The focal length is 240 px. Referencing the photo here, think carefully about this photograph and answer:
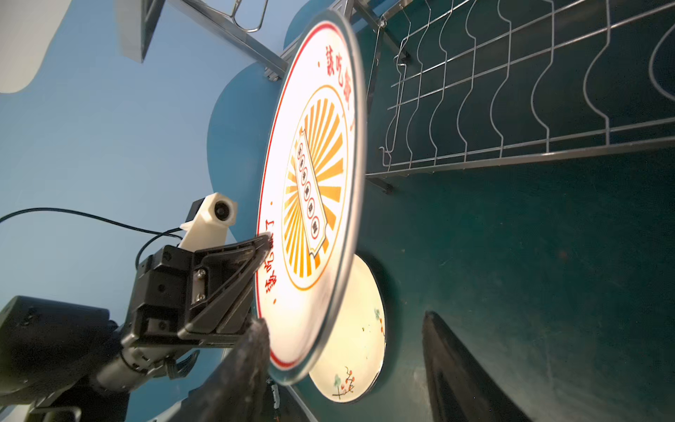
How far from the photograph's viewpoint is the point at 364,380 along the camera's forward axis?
311 millimetres

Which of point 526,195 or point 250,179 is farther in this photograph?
point 250,179

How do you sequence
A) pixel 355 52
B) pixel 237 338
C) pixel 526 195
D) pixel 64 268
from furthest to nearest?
pixel 64 268, pixel 526 195, pixel 237 338, pixel 355 52

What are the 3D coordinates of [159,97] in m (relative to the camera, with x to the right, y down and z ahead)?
(-0.450, -0.224, 0.590)

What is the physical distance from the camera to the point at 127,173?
553 mm

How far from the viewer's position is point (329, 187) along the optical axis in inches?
4.71

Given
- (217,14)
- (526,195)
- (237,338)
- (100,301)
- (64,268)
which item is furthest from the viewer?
(217,14)

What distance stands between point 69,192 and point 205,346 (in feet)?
1.84

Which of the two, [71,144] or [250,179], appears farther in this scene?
[250,179]

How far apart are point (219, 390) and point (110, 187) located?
0.69m

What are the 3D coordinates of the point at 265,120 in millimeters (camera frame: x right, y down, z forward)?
(-239, -220, 766)

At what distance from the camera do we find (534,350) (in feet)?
0.69

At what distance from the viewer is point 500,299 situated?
0.24 meters

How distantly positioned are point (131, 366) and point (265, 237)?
0.15 m

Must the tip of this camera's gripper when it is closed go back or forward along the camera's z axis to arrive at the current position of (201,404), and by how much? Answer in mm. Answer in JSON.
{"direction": "back", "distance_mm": 38}

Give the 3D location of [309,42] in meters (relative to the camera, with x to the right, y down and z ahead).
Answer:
(-0.020, -0.097, 0.162)

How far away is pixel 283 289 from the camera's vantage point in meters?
0.15

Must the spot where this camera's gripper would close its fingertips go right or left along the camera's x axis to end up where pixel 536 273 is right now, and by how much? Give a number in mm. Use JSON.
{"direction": "right", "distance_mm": 188}

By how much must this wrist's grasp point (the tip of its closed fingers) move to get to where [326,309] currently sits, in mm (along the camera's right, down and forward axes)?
(-3, -11, -9)

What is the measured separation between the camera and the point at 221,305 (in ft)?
0.59

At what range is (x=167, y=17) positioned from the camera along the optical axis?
1.954 ft

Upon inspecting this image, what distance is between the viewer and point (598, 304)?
7.49 inches

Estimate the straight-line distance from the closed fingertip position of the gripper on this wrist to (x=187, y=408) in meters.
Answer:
0.05

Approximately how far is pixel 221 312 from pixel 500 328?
0.26 m

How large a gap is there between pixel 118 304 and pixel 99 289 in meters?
0.05

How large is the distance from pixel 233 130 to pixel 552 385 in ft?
2.56
